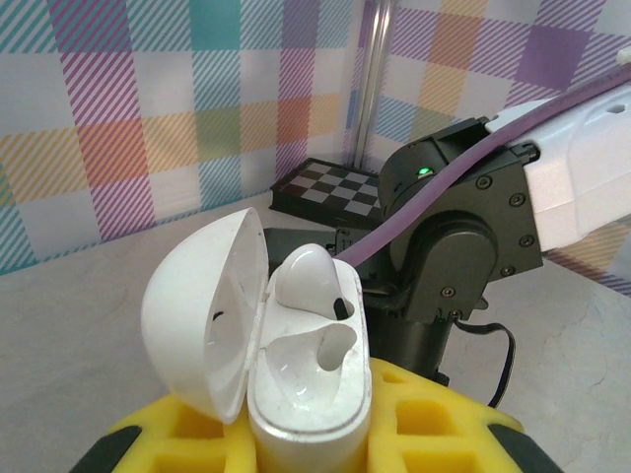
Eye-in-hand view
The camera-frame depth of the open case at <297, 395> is 0.06 meters.
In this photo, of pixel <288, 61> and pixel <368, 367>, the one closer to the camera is pixel <368, 367>.
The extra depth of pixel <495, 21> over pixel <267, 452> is 0.61 meters.
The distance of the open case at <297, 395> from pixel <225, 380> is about 0.01 meters.
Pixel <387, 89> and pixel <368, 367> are 0.89 meters apart.
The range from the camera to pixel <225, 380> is 0.06 meters.
